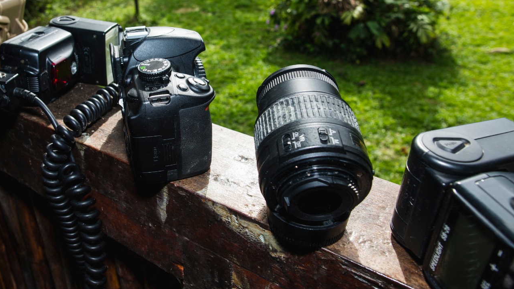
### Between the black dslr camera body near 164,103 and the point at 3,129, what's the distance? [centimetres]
23.6

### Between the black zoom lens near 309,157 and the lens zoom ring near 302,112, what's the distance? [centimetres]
3.7

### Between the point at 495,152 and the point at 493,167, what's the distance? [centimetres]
1.0

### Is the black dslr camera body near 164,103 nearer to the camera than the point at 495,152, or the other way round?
point at 495,152

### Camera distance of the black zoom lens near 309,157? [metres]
0.297

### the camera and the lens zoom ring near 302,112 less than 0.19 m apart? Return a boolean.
false

